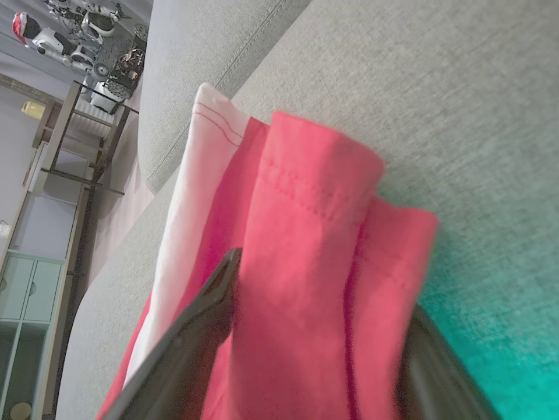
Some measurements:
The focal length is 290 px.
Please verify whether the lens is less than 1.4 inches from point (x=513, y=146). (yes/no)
no
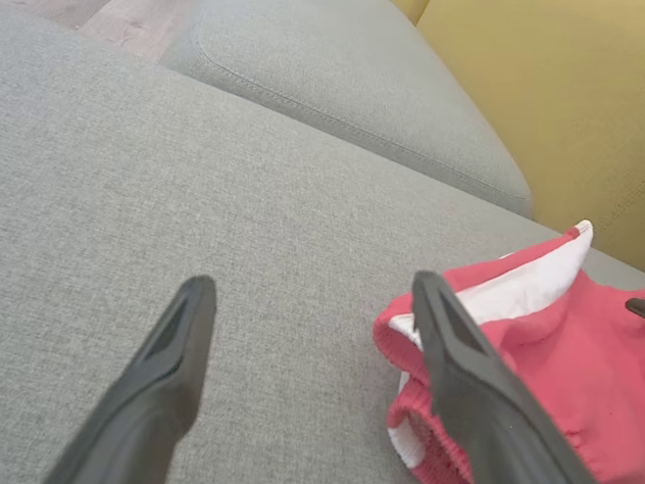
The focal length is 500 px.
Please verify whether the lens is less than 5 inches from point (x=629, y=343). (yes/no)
no
